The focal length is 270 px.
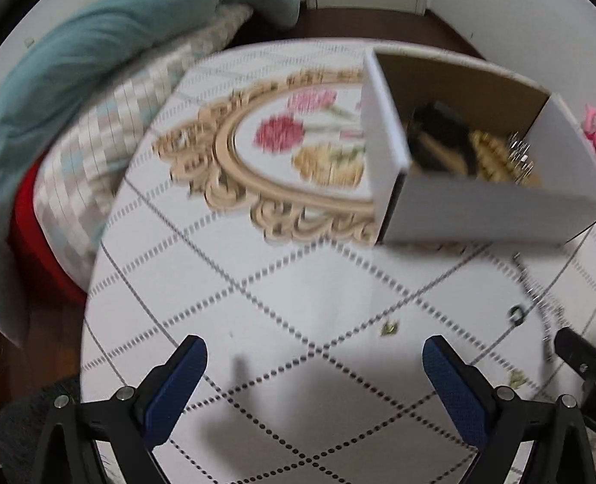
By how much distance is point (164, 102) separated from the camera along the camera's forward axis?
0.294 m

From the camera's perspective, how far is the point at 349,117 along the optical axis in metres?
0.210

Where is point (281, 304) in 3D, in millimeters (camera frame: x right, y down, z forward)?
(-10, 36, 151)

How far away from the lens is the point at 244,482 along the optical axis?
0.107 metres

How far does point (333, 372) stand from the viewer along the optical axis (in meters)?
0.132

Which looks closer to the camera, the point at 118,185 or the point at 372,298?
the point at 372,298

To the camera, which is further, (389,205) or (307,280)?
(307,280)

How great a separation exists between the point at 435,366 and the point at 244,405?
0.350 feet

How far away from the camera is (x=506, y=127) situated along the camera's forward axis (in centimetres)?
17.2

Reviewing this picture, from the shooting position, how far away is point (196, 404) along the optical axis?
0.131 m

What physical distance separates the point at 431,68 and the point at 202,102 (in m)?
0.228

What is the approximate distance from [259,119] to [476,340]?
0.798ft

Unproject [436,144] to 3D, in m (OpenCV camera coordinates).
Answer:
(0.112, -0.082, 0.185)

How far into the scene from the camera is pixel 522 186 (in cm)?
8.8

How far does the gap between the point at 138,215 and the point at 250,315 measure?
135 millimetres

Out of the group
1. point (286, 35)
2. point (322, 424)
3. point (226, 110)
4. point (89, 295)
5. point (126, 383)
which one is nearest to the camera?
point (322, 424)

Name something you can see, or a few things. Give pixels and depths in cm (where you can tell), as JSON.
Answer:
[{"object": "table cloth", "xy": [268, 295], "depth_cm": 15.5}, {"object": "teal duvet", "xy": [75, 62]}, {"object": "small dark ring", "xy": [515, 314]}, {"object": "silver chain", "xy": [539, 304]}, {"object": "white cardboard box", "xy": [474, 209], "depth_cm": 11.1}]

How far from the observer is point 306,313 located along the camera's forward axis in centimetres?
14.7
